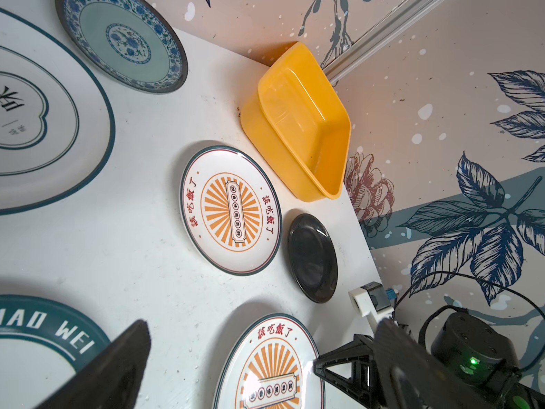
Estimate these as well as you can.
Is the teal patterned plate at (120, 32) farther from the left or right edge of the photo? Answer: right
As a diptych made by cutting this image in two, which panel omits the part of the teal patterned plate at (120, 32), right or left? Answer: right
